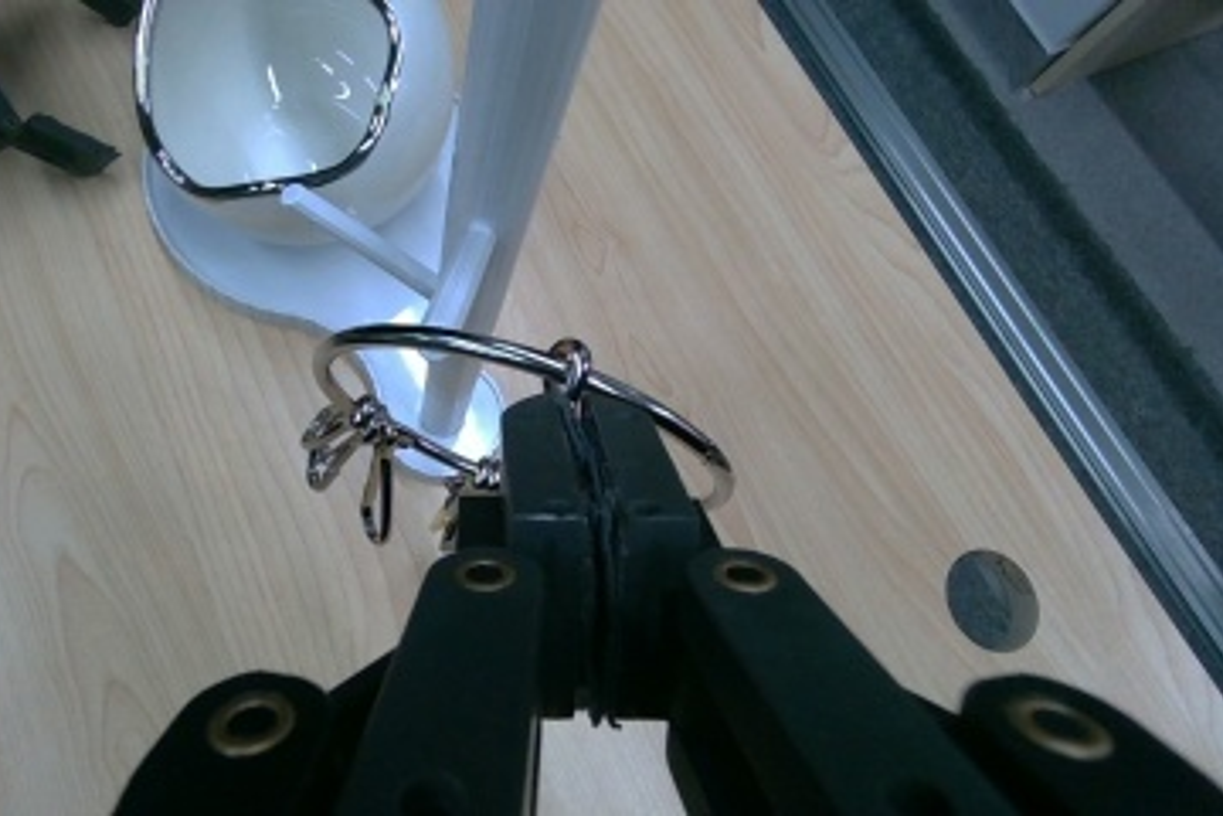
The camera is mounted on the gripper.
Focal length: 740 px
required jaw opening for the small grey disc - 5.0cm
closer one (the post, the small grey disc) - The post
